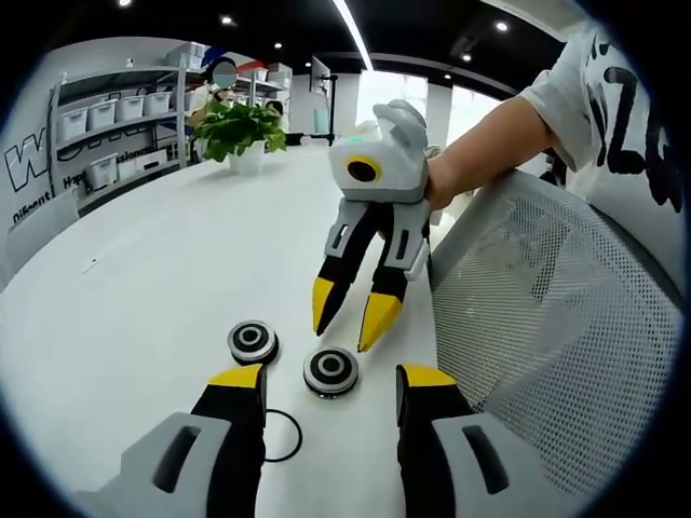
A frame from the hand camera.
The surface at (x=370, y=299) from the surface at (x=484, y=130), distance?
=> Roughly 0.253 meters.
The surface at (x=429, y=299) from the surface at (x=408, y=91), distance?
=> Roughly 5.768 meters.
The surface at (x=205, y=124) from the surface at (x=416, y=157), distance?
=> Roughly 0.813 meters.
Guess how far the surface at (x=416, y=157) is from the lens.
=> Around 0.162 meters.
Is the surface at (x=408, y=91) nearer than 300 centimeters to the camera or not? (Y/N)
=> N
